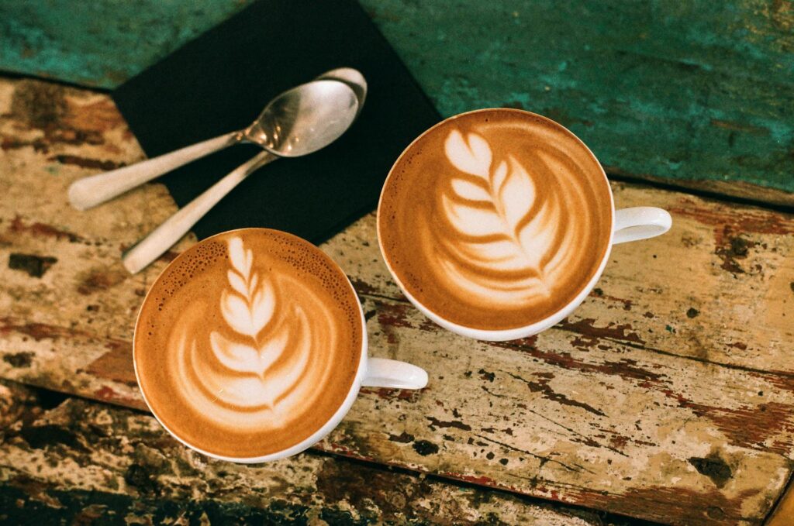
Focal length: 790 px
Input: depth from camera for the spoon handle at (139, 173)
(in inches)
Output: 14.9 in
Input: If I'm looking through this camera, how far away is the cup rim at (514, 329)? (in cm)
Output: 31.3 cm
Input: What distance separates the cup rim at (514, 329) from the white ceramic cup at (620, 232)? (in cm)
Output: 7.0 cm
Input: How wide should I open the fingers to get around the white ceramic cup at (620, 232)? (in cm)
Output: 9.0 cm
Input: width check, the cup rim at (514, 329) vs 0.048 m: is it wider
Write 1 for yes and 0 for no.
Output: 1
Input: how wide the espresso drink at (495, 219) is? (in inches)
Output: 3.8 in
